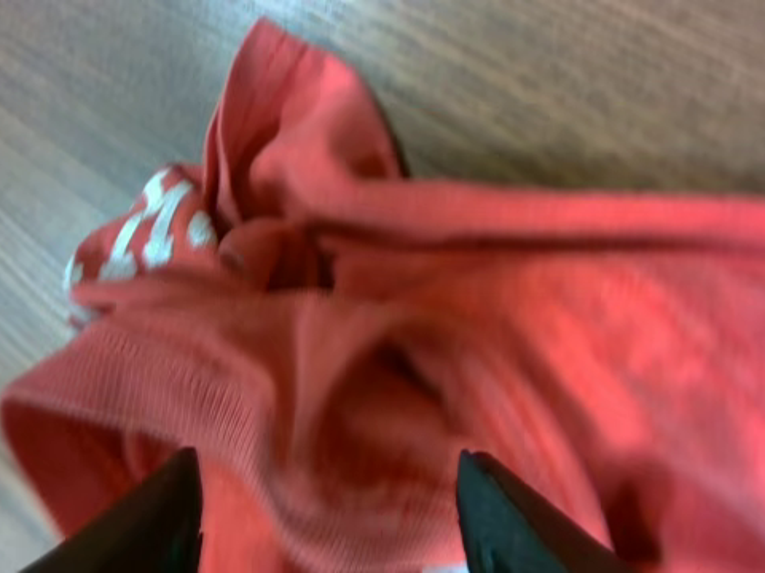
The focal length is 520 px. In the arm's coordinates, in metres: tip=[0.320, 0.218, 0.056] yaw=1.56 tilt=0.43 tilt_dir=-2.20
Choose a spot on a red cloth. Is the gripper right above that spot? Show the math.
Red cloth: pixel (598, 335)
Spot straight below the gripper: (384, 412)
Offset right in the picture ≈ 0.046 m
Offset up in the picture ≈ 0.018 m
Picture right, in the arm's axes = (cos(yaw), sin(yaw)) = (cos(1.56), sin(1.56)) = (0.011, 1.000)
Picture up, in the arm's axes = (-sin(yaw), cos(yaw)) = (-1.000, 0.011)
Move = offset right × picture right + offset up × picture up = 0.046 × (0.011, 1.000) + 0.018 × (-1.000, 0.011) = (-0.017, 0.046) m
Target = tip + move = (0.320, 0.218) + (-0.017, 0.046) = (0.303, 0.264) m
Distance to move = √((-0.017)² + 0.046²) = 0.049 m
Lined up (within 0.02 m)? 0.049 ≥ 0.02, so no
